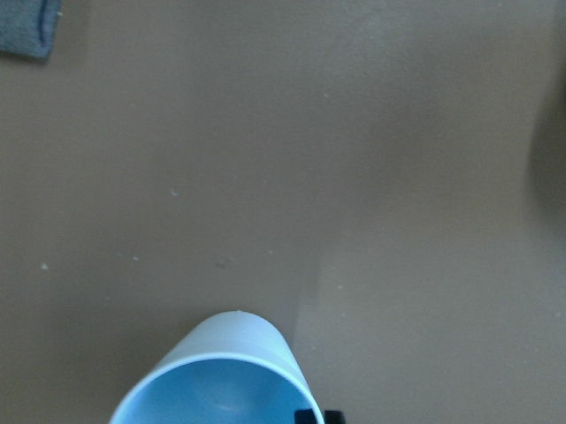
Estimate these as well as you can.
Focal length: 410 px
Q1. Measure the straight-line distance from the point at 145,168 to the point at 279,226. Give it in meters. Roughly is fine. Use a full sentence.
A1. Taking depth into account, the point at 145,168 and the point at 279,226 are 0.07 m apart.

Q2. i need the depth for the point at 476,17
Give it in meters. Roughly is fine. Use a full sentence.
A2. The depth of the point at 476,17 is 0.20 m.

Q3. depth of the point at 315,194
Give it in meters. Roughly is fine. Use a full sentence.
A3. The distance between the lens and the point at 315,194 is 0.21 m.

Q4. What's the distance from my viewpoint to the point at 145,168 (meters)? Roughly is fine. Use a full sentence.
A4. Along the camera's viewing axis, the point at 145,168 is 0.21 m out.

